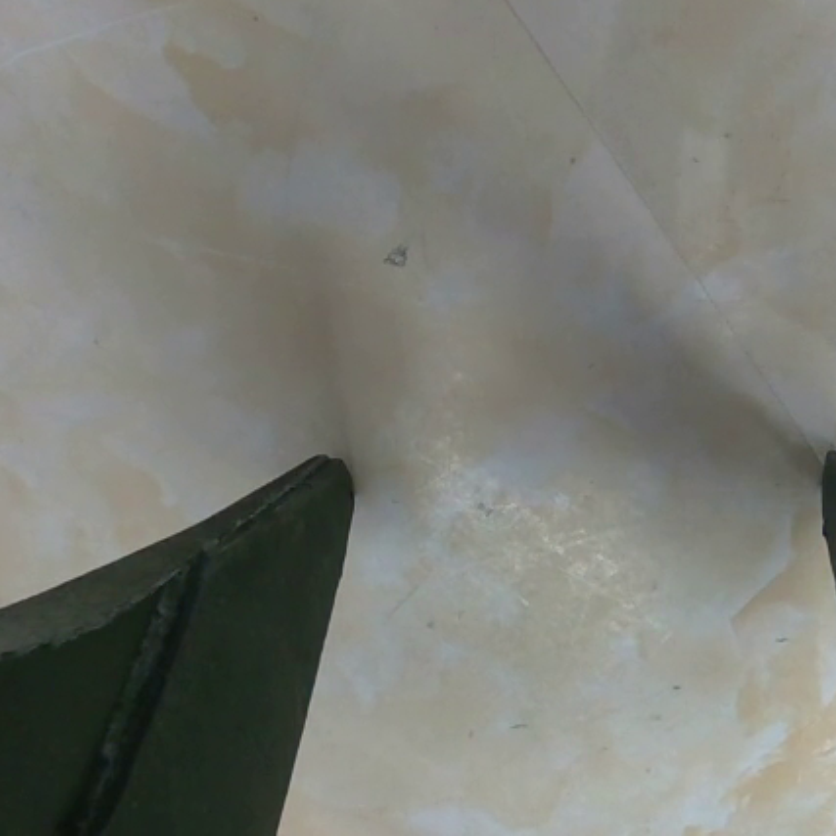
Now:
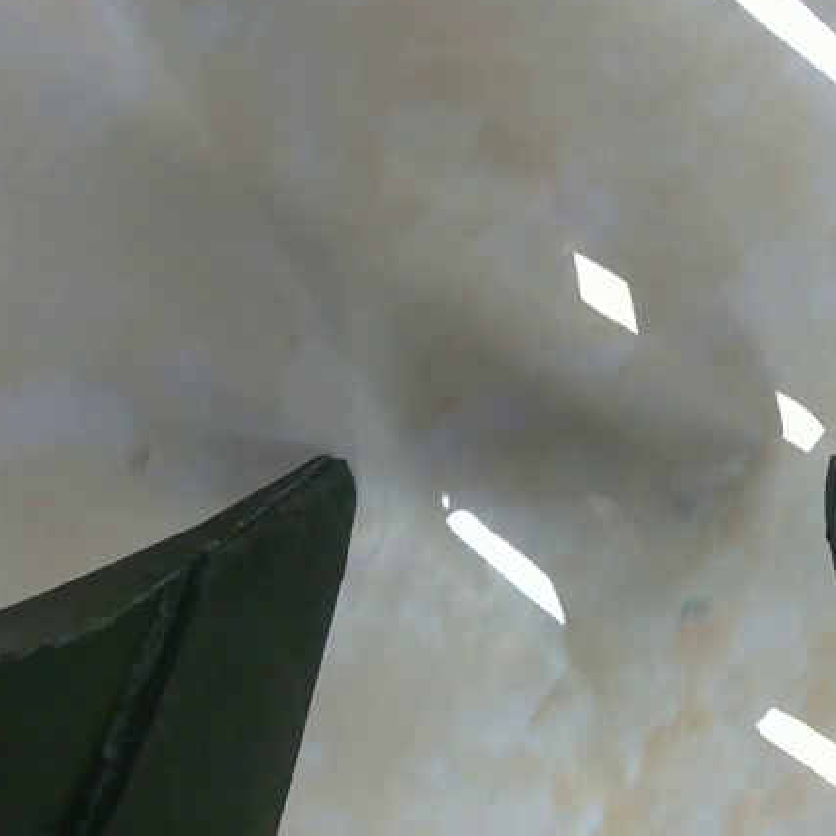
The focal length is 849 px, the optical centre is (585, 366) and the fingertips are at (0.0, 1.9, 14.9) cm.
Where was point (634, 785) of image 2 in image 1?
[827, 709]
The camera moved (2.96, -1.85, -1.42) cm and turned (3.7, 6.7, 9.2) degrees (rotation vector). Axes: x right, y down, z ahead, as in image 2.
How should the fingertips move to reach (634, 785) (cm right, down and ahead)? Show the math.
Match in image 1: (827, 709)
Lens distortion: small
Corrected for the turn = (827, 709) rotated by (-3.7, -6.7, -9.2) degrees = (783, 727)
Shift in x = 783 - 634 = 149 px
Pixels from centre = 783 - 585 = 198 px
Depth = (focal length * move right - pixels from centre * move ahead) / shift = (849 * 2.96 - 198 * (-1.42)) / 149 = (2513.04 - (-281.16)) / 149 = 2794.2 / 149 = 18.8 cm
Right of the camera = (x - centre x) * depth / focal length = (634 - 585) * 18.8 / 849 = 1.1 cm
Down from the camera = (y - centre y) * depth / focal length = (785 - 366) * 18.8 / 849 = 9.3 cm
From the fingertips = (right, down, depth) - fingertips = (1.1, 9.3, 18.8) - (0.0, 1.9, 14.9) = (1.1, 7.4, 3.9) cm
If I closed now, would that point be between the fingertips? no
